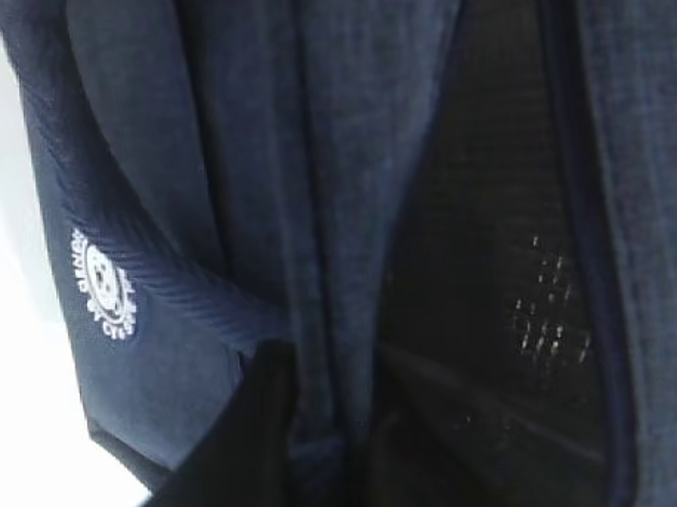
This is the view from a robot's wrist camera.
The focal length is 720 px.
how far pixel x=105, y=466 from pixel x=45, y=334
Report lengths in cm. Round it.

approx 7 centimetres

how far pixel x=0, y=79 from pixel x=40, y=463
Report lengths in cm. Round it.

approx 19 centimetres

how far pixel x=277, y=491 from pixel x=43, y=284
Report lengths in cm. Round it.

approx 30 centimetres

Along the viewing direction, how far away is pixel x=45, y=334? Report lengths in cm. Round it.

Somewhere near 35 centimetres.

Is pixel x=277, y=491 further back in the scene than pixel x=105, y=466? Answer yes or no.

no

Which lies at a shorter distance from the camera: pixel x=43, y=284 or pixel x=416, y=457?

Going with pixel x=416, y=457.

What's the camera's distance to pixel x=0, y=79? Report lengths in cm. Round it.

About 32 centimetres.

What is the distance between the camera and pixel x=40, y=463? Report lengths in cm. Round it.

I'd estimate 36 centimetres.

